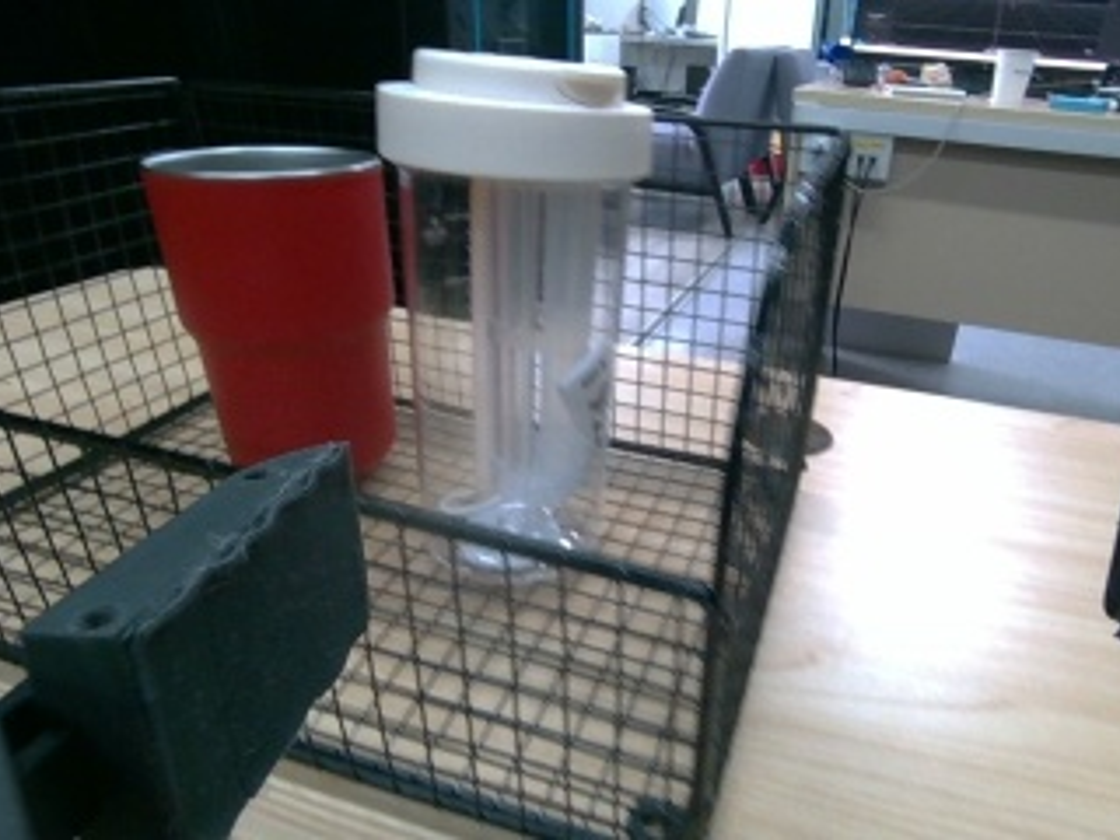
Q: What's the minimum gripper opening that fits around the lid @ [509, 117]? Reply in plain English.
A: Close to 3.4cm.
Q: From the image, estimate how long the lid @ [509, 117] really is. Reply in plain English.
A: around 8.0cm
